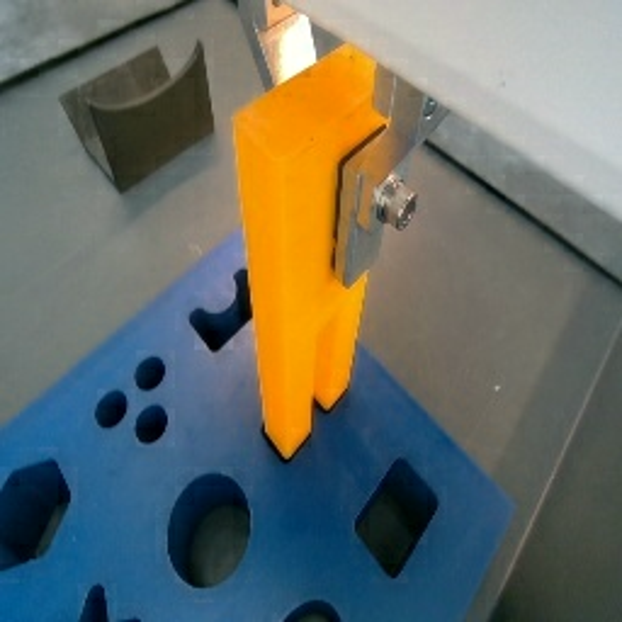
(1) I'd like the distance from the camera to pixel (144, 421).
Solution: About 0.229 m.
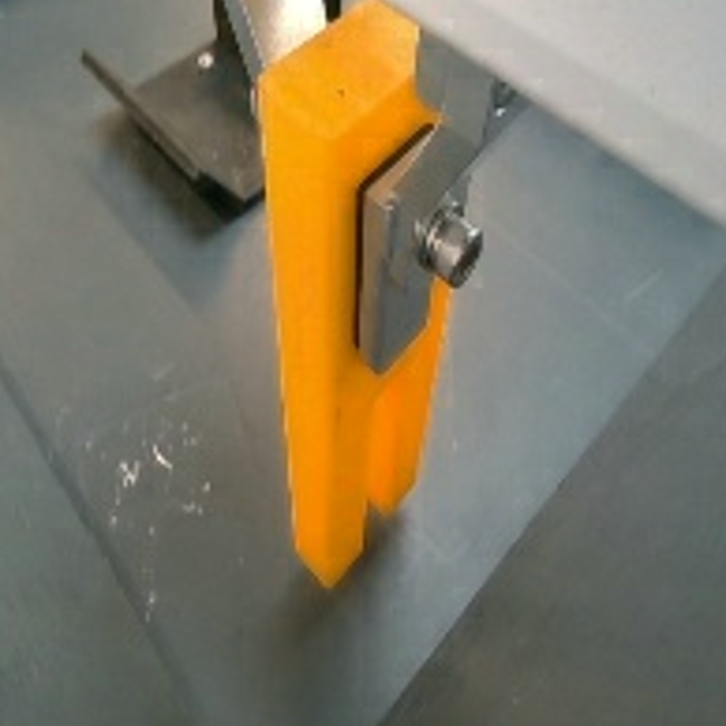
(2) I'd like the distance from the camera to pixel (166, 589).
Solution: About 0.231 m.
